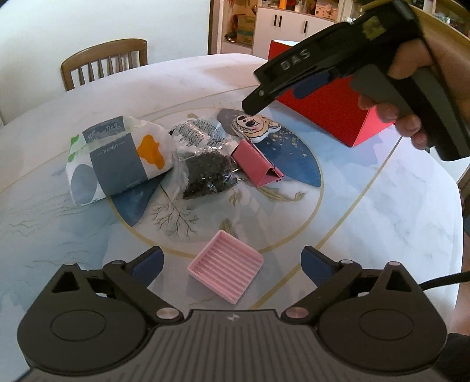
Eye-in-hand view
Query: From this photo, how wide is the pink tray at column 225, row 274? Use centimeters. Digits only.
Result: 4.4
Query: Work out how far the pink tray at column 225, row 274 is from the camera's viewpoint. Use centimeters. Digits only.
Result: 15.5
